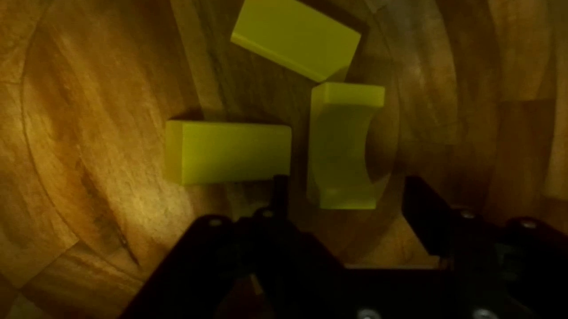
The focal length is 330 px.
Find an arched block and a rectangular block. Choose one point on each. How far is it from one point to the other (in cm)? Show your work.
Arched block: at (337, 142), depth ≈ 17.3 cm
Rectangular block: at (234, 153), depth ≈ 15.8 cm
Offset in the image plane ≈ 5.2 cm
Depth offset = 17.3 - 15.8 = 1.5 cm
Total distance = sqrt(offset in the image plane^2 + depth offset^2) = sqrt(5.2^2 + 1.5^2) = 5.4 cm
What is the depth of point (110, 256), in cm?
15.6
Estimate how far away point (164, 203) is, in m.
0.165
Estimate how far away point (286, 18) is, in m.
0.154
